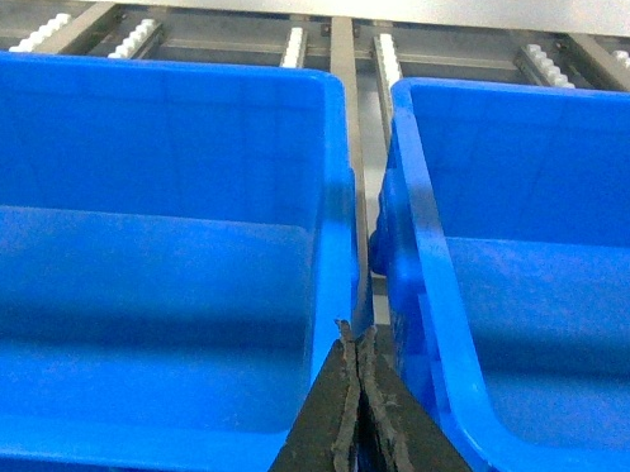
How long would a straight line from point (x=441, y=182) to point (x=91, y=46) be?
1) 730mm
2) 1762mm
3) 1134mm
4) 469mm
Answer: 1) 730mm
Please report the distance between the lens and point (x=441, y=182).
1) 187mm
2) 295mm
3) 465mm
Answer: 3) 465mm
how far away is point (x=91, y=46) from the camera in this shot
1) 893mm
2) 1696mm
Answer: 1) 893mm
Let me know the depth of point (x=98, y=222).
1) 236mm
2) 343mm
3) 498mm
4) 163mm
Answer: 3) 498mm
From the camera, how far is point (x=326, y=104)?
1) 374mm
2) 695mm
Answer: 1) 374mm
